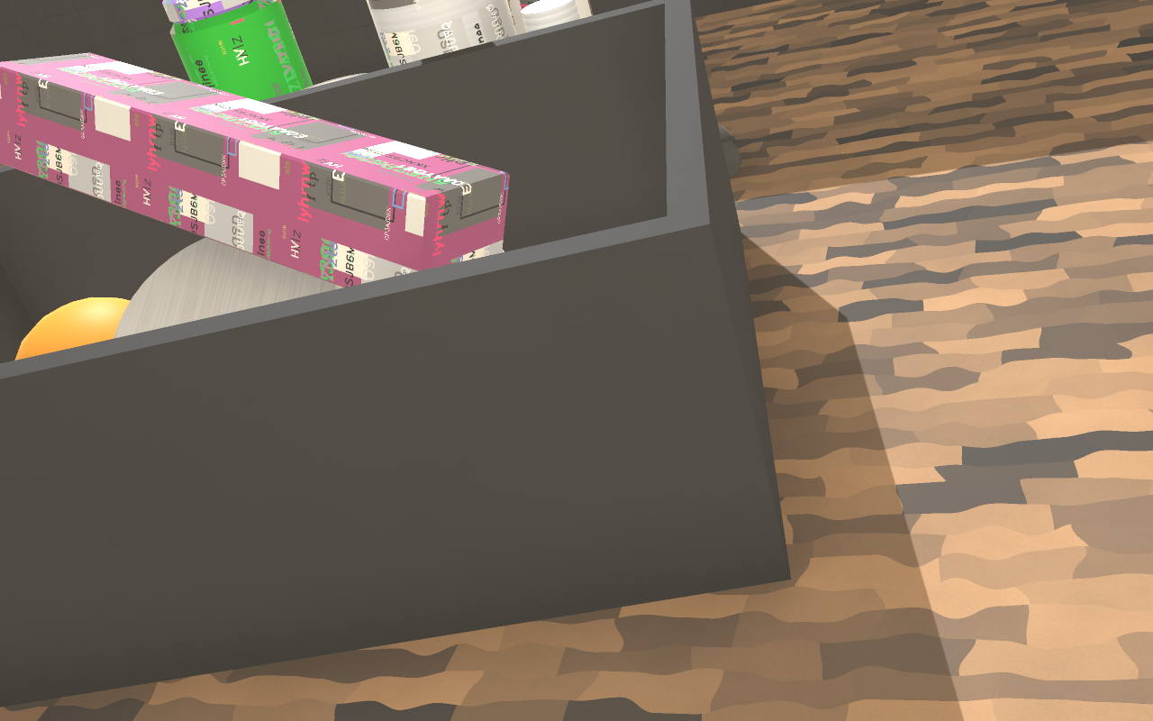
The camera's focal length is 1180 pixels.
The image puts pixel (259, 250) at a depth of 396 mm.
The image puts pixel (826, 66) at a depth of 770 mm.
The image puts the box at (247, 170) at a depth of 387 mm.
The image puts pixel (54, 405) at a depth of 344 mm.
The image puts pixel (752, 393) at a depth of 352 mm.
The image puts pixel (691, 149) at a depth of 354 mm.
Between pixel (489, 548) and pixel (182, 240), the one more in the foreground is pixel (489, 548).
